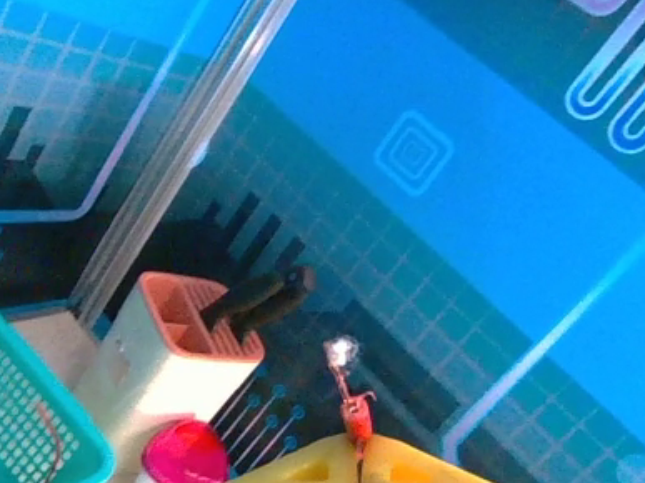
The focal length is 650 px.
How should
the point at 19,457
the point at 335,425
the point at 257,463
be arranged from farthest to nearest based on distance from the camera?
1. the point at 257,463
2. the point at 335,425
3. the point at 19,457

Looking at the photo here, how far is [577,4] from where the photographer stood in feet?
2.05

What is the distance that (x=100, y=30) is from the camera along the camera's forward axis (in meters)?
0.67

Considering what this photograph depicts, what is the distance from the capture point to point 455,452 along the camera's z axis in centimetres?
72.6

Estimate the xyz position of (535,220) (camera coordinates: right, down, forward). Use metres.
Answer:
(0.221, -0.022, 0.663)

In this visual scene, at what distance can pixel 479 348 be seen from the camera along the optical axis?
2.308ft

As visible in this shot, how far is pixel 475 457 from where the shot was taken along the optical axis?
71.5cm

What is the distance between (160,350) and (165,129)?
12.49 inches

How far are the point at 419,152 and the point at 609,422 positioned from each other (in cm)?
34.5

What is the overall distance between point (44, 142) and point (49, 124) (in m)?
0.03

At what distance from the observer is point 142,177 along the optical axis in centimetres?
87.6

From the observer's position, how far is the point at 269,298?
2.277ft

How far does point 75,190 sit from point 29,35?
0.778 feet

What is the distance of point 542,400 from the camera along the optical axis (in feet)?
2.21

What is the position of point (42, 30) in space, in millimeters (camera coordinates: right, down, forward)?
(-264, -199, 620)

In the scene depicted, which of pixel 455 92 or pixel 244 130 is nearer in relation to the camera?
pixel 455 92

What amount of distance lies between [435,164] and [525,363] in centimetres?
23.6

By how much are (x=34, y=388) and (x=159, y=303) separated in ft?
0.49

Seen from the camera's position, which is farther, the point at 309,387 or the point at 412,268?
the point at 309,387

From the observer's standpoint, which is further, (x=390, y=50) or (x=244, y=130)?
(x=244, y=130)

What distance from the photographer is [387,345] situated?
0.76m

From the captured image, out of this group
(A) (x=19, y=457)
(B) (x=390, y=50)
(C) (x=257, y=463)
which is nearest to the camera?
(A) (x=19, y=457)

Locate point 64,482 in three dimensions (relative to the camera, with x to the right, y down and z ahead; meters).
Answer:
(-0.249, 0.232, 0.634)
